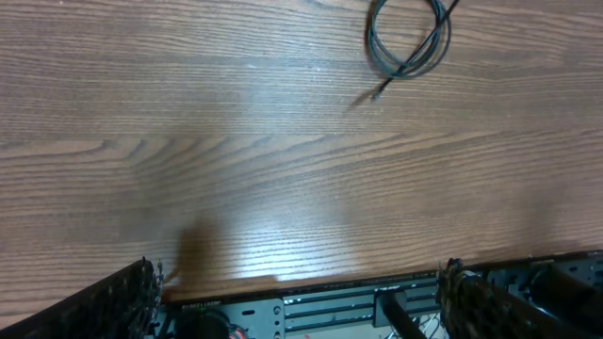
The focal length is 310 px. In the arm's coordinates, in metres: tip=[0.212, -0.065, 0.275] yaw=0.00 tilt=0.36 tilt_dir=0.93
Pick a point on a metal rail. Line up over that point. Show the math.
Metal rail: at (311, 306)
Going straight down, the gripper lands at: (250, 158)
Gap right in the image: about 0.073 m
Gap up in the image: about -0.197 m
Image right, in the arm's axes = (cos(yaw), sin(yaw)) = (cos(0.00), sin(0.00)) = (1.000, 0.000)
Image up, in the arm's axes = (-sin(yaw), cos(yaw)) = (0.000, 1.000)
Move = gap right * image right + gap up * image up = 0.073 * (1.000, 0.000) + (-0.197) * (0.000, 1.000) = (0.073, -0.197) m
Target = tip + move = (0.212, -0.065) + (0.073, -0.197) = (0.285, -0.262) m
Distance to move = sqrt(0.073^2 + (-0.197)^2) = 0.210 m
Lined up to begin with (within 0.02 m)? 0.210 >= 0.02, so no
